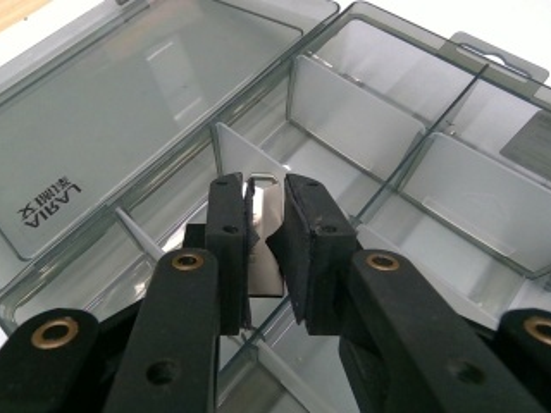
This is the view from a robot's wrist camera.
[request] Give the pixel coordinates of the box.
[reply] (391, 129)
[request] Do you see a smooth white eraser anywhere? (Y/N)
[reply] N
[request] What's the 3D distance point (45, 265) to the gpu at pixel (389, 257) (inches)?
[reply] Can't see any gpu
